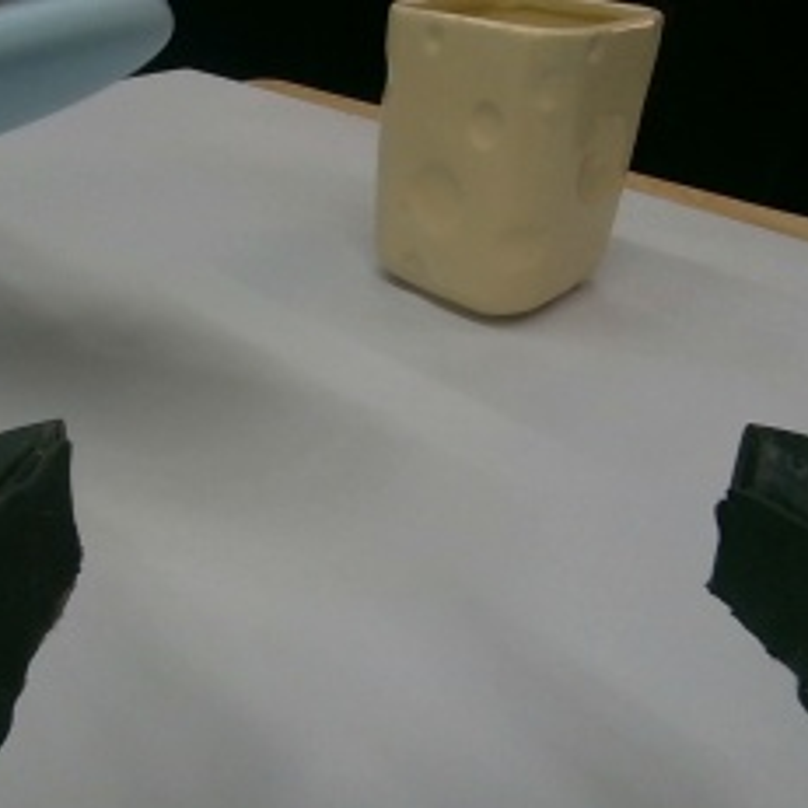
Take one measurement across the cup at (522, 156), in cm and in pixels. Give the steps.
Actual size ~ 10.0 cm
Edges: (380, 143), (627, 166)
Apparent size = sqrt((627 - 380)**2 + (166 - 143)**2) = 248 px
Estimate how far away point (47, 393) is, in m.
0.271
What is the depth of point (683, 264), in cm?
37.0
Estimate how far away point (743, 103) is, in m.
1.459
